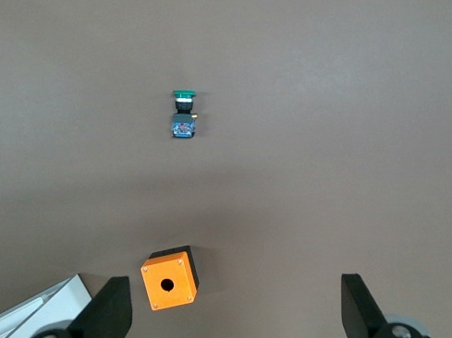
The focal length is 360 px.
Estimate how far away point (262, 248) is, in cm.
65.1
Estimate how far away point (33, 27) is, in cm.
61.0
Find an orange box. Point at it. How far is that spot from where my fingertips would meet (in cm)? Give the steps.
Where the fingertips would meet: pixel (236, 281), depth ≈ 16.4 cm
Orange box: pixel (168, 271), depth ≈ 59.3 cm
Ahead = object depth − fingertip depth = 59.3 − 16.4 = 42.9 cm
Right of the fingertips ≈ -14.1 cm
Down from the fingertips ≈ 14.1 cm
Distance = √(ahead² + right² + down²) = √(42.9² + (-14.1)² + 14.1²) = 47.3 cm
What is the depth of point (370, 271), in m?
0.656
